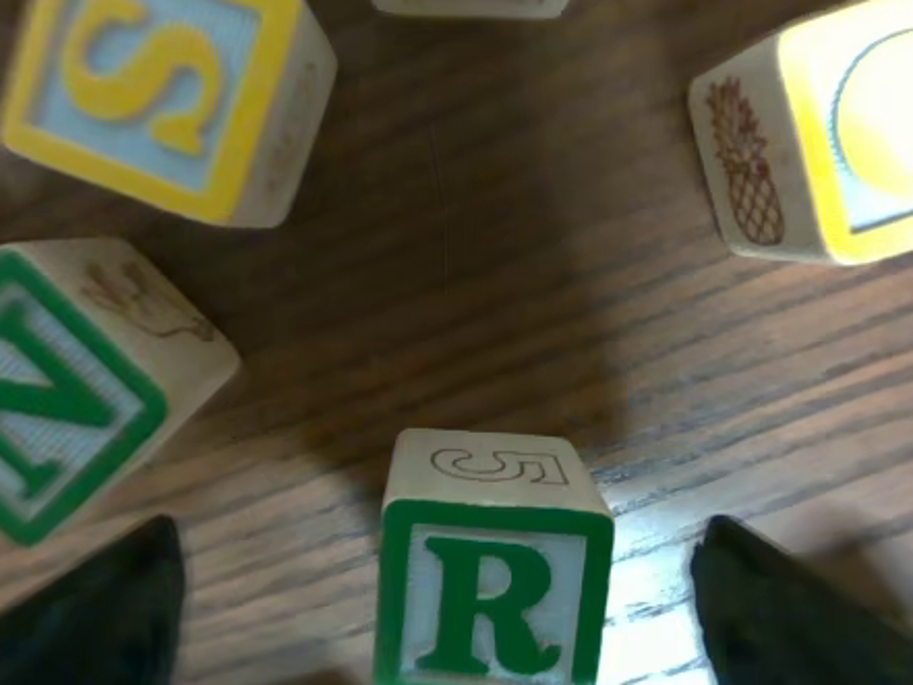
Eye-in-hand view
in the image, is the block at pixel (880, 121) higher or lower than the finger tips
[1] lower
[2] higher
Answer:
[2]
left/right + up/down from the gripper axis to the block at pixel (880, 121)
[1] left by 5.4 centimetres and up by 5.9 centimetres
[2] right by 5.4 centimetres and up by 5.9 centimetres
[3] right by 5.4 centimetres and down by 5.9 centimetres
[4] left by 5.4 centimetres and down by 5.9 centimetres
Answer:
[2]
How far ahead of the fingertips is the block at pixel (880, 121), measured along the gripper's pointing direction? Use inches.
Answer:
0.4 inches
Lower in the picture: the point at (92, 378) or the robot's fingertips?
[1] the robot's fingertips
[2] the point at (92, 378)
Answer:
[1]
